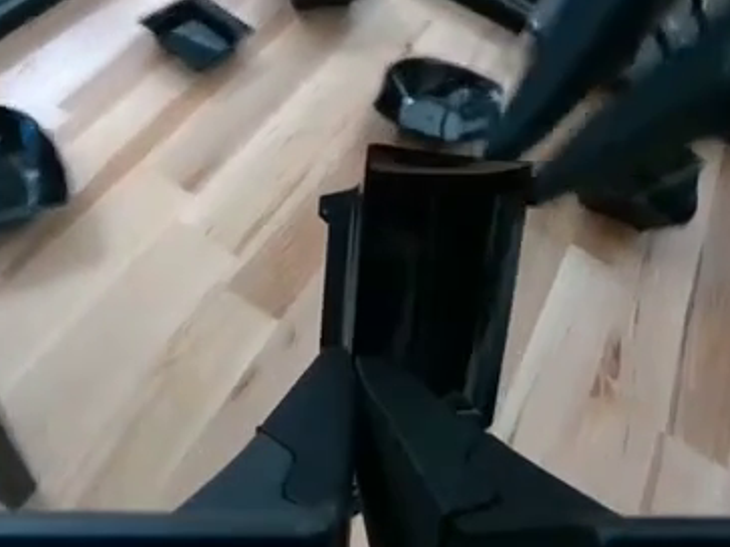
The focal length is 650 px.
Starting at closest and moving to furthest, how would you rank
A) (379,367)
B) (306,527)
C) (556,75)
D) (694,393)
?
1. (306,527)
2. (379,367)
3. (556,75)
4. (694,393)

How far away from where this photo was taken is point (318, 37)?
1.717ft

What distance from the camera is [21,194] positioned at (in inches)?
13.71

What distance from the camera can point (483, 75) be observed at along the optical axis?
0.552m

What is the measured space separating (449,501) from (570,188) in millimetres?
90

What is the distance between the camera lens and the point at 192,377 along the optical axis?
13.36 inches

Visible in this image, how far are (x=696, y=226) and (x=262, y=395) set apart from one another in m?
0.363

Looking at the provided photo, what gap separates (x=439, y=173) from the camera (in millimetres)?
123

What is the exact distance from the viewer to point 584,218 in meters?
0.488

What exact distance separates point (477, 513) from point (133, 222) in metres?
0.358

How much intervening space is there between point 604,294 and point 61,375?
0.343 metres

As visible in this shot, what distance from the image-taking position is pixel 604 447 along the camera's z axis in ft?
1.269

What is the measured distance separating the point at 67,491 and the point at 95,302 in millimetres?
102

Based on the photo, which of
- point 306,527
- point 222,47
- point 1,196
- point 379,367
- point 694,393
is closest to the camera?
point 306,527

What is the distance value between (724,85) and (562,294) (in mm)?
325

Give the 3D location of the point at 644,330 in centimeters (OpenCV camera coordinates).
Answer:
(18.1, 3.7, 44.4)

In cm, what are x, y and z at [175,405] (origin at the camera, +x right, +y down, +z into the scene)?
(-9.8, 6.8, 32.8)

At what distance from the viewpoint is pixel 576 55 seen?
5.33 inches

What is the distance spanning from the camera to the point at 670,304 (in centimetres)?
46.3

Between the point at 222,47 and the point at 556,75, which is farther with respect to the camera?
the point at 222,47

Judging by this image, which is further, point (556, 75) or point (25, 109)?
point (25, 109)

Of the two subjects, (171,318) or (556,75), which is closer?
(556,75)

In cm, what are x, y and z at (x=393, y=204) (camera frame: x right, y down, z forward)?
(0.5, -1.3, 12.2)
